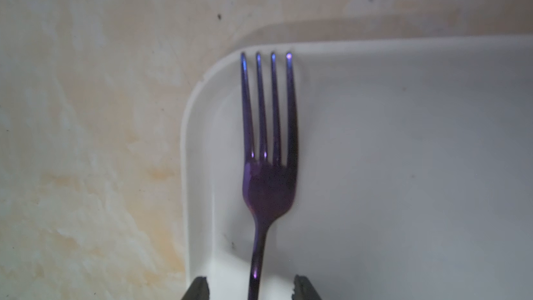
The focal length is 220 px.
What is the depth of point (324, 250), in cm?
8.7
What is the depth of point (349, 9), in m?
0.07
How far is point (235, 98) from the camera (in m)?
0.09
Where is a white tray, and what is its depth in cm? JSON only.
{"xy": [421, 230], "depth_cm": 7.4}
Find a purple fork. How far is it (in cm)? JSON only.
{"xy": [269, 178], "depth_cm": 8.6}
